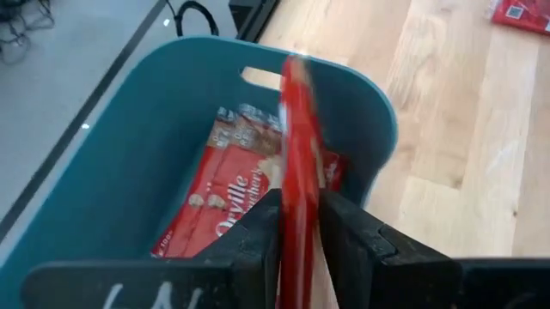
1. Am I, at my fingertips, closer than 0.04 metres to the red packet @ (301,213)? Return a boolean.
True
